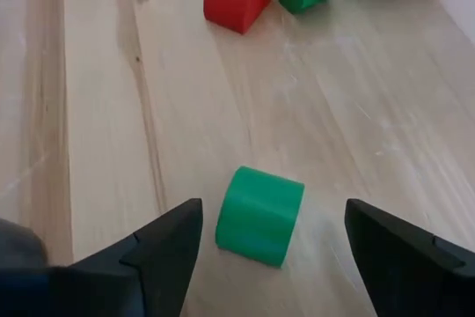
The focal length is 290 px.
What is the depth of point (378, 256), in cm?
8.3
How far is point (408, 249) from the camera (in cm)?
6.9
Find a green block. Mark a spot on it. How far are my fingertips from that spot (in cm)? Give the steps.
Where the fingertips would meet: at (275, 208), depth ≈ 10.9 cm
Green block: at (264, 196), depth ≈ 11.5 cm
Ahead = object depth - fingertip depth = 11.5 - 10.9 = 0.6 cm
Right of the fingertips ≈ -0.4 cm
Down from the fingertips ≈ -0.4 cm
Distance = √(ahead² + right² + down²) = √(0.6² + (-0.4)² + (-0.4)²) = 0.8 cm
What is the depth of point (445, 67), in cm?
15.7
